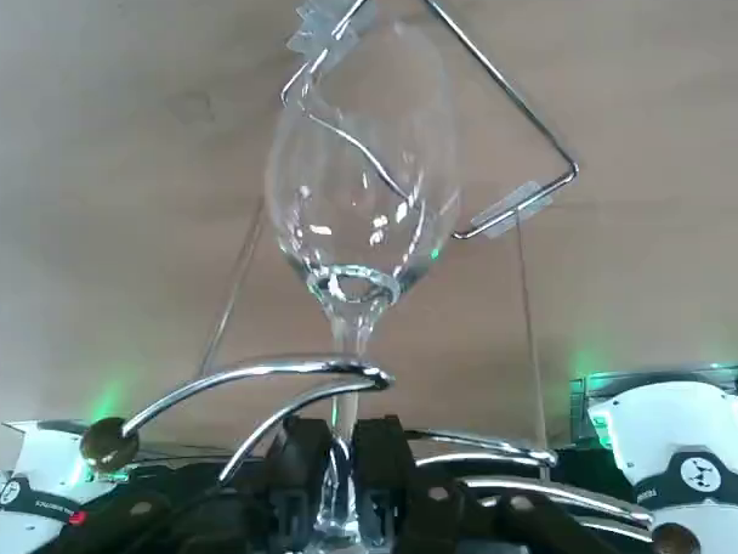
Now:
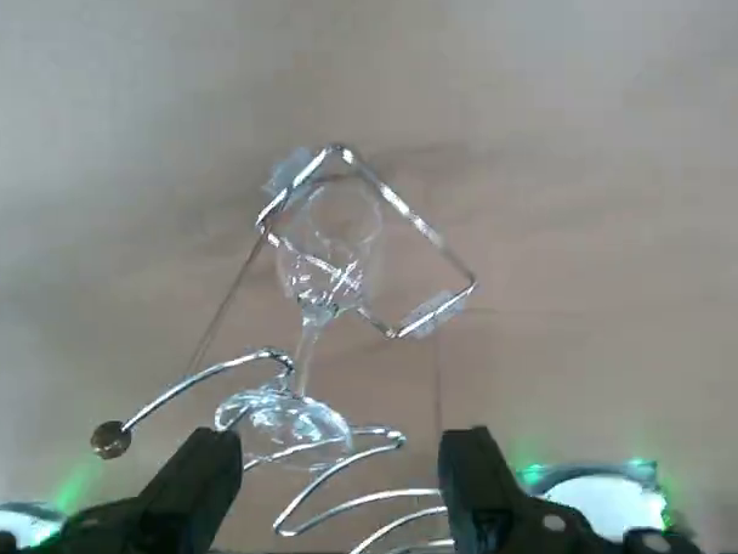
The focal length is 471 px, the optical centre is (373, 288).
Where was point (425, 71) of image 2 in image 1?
out of view
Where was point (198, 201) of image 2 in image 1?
[200, 71]
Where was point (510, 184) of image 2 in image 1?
[655, 16]
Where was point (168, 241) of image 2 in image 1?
[167, 131]
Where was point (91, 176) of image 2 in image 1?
[46, 41]
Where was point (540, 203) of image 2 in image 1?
[694, 46]
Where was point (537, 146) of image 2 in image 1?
out of view
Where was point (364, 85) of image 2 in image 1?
out of view
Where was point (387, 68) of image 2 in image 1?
out of view
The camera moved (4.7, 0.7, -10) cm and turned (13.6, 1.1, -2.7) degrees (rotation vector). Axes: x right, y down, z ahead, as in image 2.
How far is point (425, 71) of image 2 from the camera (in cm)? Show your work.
Same point in image 1: out of view, so can't triangulate
Depth ≈ 35.4 cm
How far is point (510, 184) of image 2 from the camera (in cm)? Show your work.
Same point in image 1: (655, 16)
Lens distortion: small
Without the rotation = (655, 16) rotated by (-13.6, -1.1, 2.7) degrees = (626, 163)
Parallax in x = 626 − 510 = 116 px
Pixels from centre = 626 − 373 = 253 px
Depth = (focal length × move right − pixels from centre × move ahead) / parallax = (471 × 4.7 − 253 × (-10)) / 116 = (2213.7 − (-2530)) / 116 = 4743.7 / 116 = 40.9 cm
